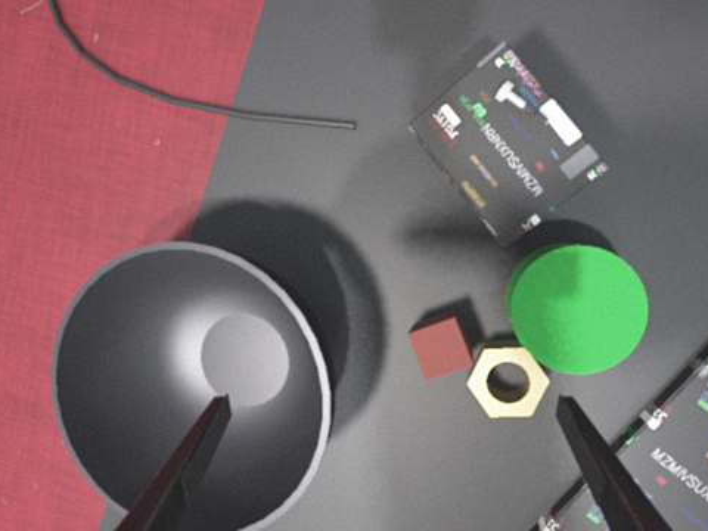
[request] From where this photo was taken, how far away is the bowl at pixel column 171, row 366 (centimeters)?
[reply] I'd estimate 26.3 cm.
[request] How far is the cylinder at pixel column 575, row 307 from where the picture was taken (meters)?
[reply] 0.186 m.
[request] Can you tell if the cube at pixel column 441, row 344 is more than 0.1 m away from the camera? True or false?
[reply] true
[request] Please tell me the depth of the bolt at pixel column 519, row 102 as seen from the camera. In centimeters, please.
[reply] The camera is 15.8 cm from the bolt at pixel column 519, row 102.
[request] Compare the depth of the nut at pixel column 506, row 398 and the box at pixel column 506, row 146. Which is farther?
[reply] The nut is the farther one.
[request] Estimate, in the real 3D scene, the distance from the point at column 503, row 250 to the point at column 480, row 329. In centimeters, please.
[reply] Roughly 4.2 cm.
